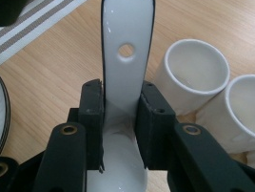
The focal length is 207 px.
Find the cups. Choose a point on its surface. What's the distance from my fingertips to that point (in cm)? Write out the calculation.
Where the fingertips would meet: at (114, 100), depth ≈ 11.2 cm
Cups: at (196, 68), depth ≈ 22.9 cm
Forward = object depth − fingertip depth = 22.9 − 11.2 = 11.7 cm
Right of the fingertips ≈ 10.1 cm
Down from the fingertips ≈ -2.7 cm
Total distance = √(forward² + right² + down²) = √(11.7² + 10.1² + (-2.7)²) = 15.7 cm
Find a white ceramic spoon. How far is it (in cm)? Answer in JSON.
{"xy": [128, 23], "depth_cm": 7.9}
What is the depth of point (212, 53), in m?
0.207
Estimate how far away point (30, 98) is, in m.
0.248
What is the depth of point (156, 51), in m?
0.284
